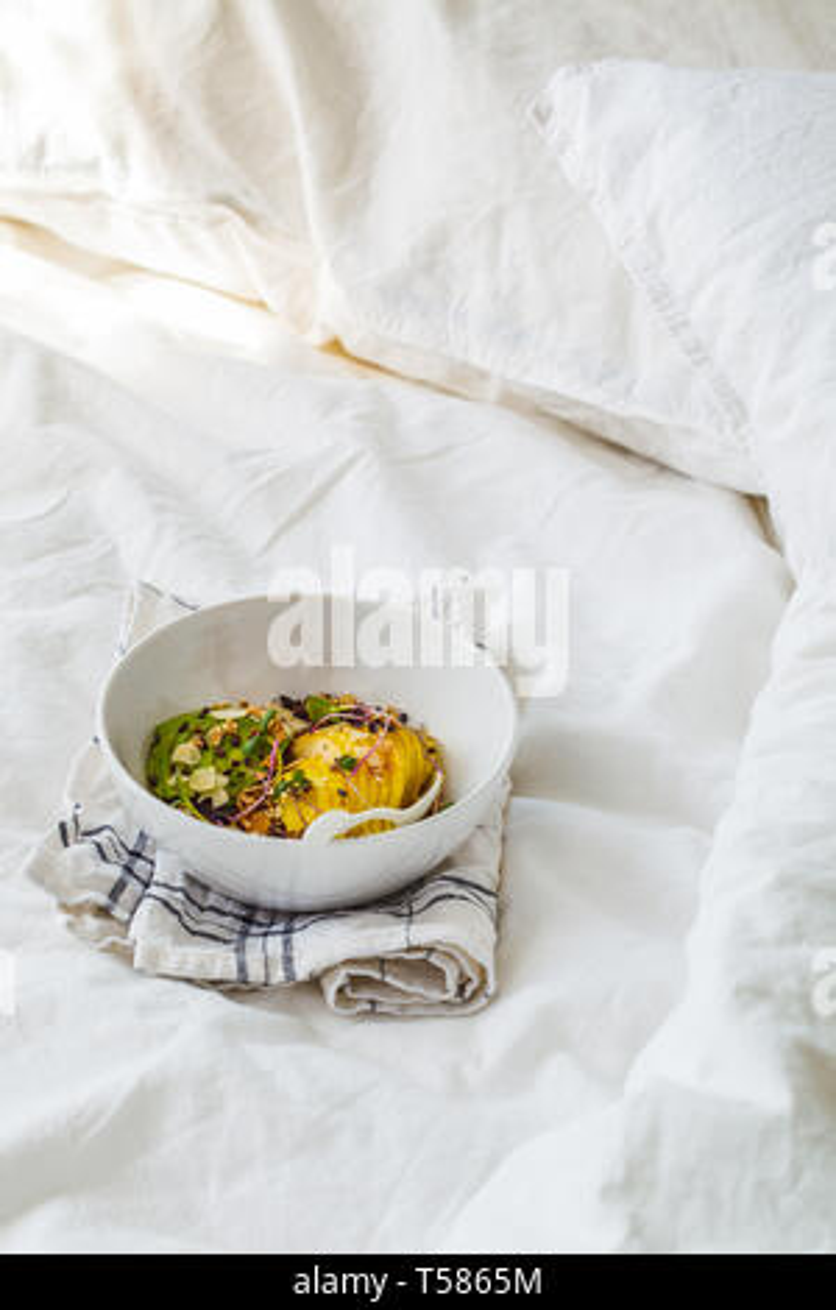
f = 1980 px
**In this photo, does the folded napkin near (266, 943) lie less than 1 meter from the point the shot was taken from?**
Yep.

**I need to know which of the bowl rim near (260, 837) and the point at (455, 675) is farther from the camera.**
It's the point at (455, 675).

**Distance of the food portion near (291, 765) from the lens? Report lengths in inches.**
Around 34.3 inches.

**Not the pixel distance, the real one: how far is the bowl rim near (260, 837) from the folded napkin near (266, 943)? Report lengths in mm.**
I get 50 millimeters.

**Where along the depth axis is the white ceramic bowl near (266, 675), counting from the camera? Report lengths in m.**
0.952 meters from the camera.

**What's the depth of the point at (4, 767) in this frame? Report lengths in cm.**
90.6 centimeters from the camera.

